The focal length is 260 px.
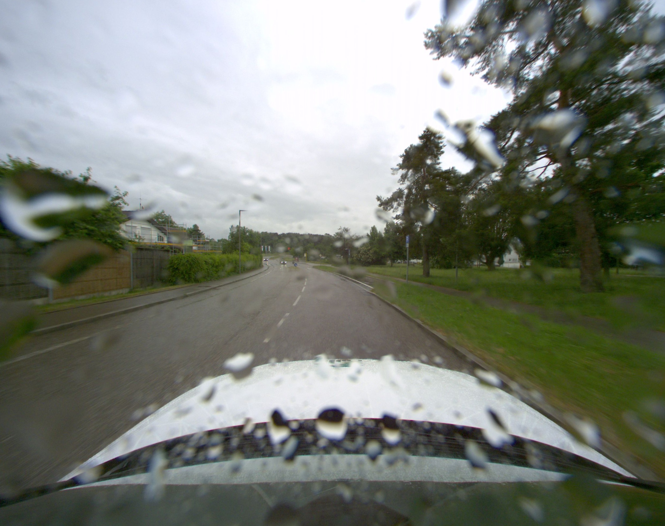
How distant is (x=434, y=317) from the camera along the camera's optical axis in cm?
614

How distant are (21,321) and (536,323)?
41.1 ft

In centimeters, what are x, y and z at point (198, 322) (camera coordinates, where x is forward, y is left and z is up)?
(699, 358, -158)

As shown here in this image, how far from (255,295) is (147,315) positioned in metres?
4.93

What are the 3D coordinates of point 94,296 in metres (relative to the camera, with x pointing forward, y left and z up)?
(12.04, 10.91, -1.51)

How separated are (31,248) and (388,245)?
4496 centimetres

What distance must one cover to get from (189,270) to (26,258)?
9.28 meters

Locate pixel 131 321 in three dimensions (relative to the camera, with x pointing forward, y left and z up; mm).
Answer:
(7353, 5638, -1631)

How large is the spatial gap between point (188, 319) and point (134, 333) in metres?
1.64

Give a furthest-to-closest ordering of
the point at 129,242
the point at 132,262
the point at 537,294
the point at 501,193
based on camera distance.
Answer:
the point at 132,262
the point at 129,242
the point at 537,294
the point at 501,193

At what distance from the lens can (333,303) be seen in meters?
9.64

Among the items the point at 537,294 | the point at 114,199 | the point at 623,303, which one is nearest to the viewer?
the point at 623,303

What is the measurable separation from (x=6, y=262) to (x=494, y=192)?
1735 cm

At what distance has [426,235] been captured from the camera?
1456 centimetres

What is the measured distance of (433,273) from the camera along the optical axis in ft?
93.9

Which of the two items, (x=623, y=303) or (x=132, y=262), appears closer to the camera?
(x=623, y=303)

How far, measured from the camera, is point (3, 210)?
26.0 feet

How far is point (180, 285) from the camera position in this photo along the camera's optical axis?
17.6 metres

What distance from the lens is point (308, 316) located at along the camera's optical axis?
289 inches

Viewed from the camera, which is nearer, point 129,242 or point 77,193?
point 77,193

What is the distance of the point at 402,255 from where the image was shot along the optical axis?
1942 inches

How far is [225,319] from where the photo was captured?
7425mm

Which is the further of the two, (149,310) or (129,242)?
(129,242)
